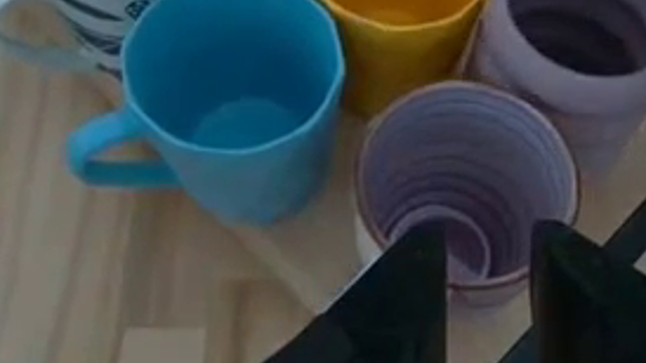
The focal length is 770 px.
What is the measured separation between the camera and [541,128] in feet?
0.951

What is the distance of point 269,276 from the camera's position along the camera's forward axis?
0.416 m

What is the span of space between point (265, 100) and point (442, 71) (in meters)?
0.096

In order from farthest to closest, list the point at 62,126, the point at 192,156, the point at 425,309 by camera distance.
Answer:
the point at 62,126
the point at 192,156
the point at 425,309

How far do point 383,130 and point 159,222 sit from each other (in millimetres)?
178

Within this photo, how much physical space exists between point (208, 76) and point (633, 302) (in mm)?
315

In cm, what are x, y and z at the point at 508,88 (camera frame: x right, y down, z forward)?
(7.7, -3.9, 31.0)

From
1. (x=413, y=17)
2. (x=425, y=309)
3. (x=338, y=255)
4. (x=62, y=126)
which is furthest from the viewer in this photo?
(x=62, y=126)

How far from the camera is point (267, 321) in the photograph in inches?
15.98

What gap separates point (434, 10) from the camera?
1.271 feet

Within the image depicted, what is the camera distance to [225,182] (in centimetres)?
32.3

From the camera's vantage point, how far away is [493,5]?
30.7 centimetres

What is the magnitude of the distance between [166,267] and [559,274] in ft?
1.155

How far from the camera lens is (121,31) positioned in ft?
1.133

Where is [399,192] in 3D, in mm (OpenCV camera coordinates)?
(35, 4, 337)

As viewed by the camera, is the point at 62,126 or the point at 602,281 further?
the point at 62,126

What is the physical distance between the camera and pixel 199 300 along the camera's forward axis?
412mm

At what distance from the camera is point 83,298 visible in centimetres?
41.2

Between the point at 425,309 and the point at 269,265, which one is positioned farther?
the point at 269,265

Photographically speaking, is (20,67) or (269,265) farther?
(20,67)

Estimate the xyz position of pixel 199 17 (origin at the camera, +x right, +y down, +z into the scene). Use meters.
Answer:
(-0.053, -0.072, 0.341)

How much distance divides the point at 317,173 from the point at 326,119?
1.94 inches
